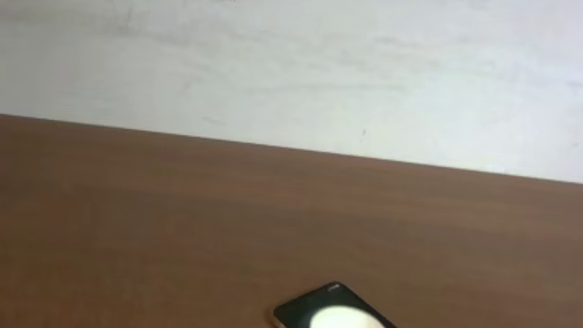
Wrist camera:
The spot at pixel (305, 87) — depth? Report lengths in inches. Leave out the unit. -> 24.2
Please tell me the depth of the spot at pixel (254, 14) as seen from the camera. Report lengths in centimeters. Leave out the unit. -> 57.6
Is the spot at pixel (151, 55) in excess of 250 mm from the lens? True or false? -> true
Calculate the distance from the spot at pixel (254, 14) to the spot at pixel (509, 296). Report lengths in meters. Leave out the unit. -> 0.393
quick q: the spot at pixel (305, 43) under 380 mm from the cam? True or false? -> false
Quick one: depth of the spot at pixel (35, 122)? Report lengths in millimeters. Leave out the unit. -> 604
